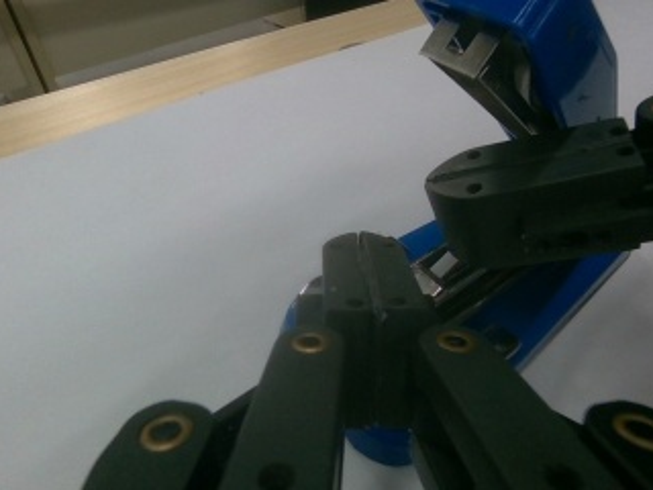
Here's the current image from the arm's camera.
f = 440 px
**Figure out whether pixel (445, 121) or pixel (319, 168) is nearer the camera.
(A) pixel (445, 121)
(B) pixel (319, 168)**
B

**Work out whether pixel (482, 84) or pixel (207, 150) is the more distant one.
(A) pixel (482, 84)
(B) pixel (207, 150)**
B

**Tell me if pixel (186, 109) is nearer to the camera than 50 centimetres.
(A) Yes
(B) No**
A

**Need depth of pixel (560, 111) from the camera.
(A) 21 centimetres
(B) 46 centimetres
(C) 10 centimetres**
C

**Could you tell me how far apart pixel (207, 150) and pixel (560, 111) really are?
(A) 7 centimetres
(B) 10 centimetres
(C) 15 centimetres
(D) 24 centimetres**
C

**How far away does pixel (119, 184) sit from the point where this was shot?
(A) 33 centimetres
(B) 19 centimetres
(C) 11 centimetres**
B

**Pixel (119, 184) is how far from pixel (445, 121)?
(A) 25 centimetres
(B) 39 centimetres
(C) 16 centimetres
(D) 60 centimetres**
C

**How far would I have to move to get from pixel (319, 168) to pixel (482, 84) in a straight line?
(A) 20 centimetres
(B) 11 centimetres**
B

